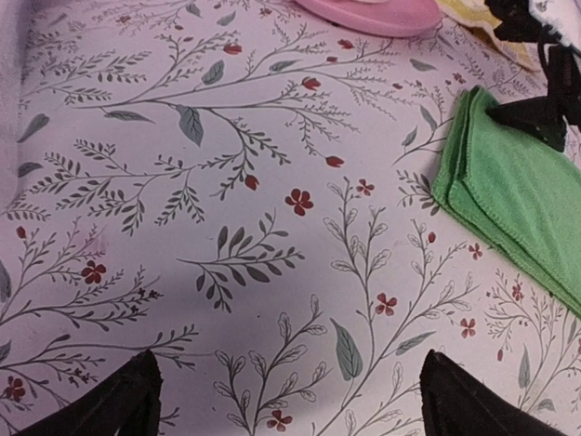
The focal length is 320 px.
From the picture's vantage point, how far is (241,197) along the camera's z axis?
185 millimetres

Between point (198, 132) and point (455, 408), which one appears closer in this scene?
point (455, 408)

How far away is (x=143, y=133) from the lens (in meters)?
0.19

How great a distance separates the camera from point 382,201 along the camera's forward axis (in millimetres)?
199

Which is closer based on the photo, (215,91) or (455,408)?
(455,408)

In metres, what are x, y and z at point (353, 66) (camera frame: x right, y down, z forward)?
(0.055, -0.132, 0.251)

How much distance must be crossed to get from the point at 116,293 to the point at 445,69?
34.8 cm

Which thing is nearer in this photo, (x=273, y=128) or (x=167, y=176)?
(x=167, y=176)

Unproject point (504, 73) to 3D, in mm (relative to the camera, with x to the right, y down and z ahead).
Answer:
(271, -181, 310)

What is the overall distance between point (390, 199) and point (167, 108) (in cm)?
16.6

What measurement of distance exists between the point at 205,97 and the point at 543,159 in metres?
0.30

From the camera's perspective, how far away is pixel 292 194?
191 millimetres

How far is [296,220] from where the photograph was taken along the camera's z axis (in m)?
0.18

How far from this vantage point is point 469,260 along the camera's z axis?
0.19 m

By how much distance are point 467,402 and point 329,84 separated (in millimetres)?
232

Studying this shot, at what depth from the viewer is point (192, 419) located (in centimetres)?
13.2

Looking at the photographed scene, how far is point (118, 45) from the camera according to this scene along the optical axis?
0.736 feet

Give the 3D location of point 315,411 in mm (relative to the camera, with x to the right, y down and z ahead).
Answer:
(13, 100, 143)

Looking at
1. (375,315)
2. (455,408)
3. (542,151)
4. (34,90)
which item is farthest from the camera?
(542,151)

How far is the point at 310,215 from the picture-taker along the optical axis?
0.19 m

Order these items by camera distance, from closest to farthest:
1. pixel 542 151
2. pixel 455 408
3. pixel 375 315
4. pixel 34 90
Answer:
pixel 455 408 → pixel 375 315 → pixel 34 90 → pixel 542 151

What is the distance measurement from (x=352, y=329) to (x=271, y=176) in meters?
0.10

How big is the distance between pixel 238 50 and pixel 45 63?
185 mm
